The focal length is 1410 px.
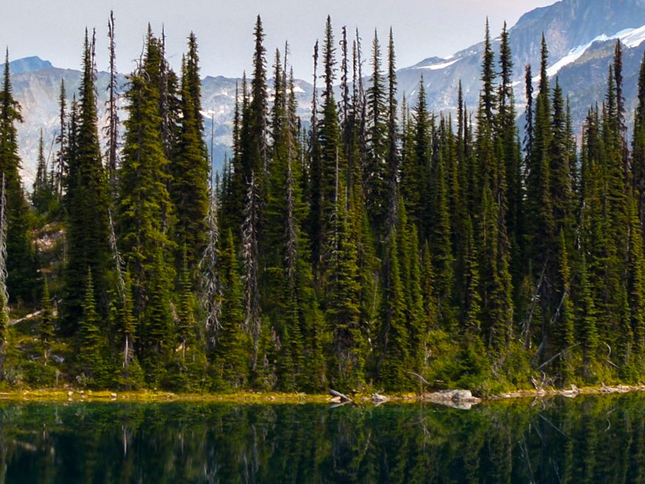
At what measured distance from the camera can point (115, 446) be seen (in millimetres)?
73294

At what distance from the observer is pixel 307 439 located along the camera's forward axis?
3122 inches

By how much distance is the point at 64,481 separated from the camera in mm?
60535

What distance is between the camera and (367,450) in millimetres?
75244

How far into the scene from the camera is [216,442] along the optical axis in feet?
250

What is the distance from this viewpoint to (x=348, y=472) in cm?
6690

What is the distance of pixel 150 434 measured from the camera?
79190mm
